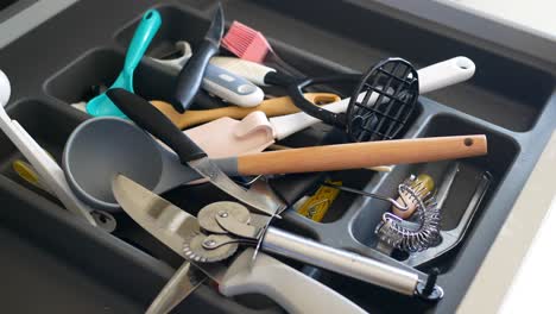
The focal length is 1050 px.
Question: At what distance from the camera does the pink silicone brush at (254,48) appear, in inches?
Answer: Approximately 42.5 inches.

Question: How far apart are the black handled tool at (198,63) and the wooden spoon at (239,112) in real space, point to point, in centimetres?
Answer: Approximately 6.7 centimetres.

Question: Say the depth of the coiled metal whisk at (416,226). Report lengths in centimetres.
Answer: Approximately 94.0 centimetres.

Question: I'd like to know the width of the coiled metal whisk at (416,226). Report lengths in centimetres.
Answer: Approximately 5.1 centimetres.

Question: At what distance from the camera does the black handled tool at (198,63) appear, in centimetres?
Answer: Approximately 102.8 centimetres.

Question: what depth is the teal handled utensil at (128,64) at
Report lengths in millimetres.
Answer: Approximately 1033 millimetres.

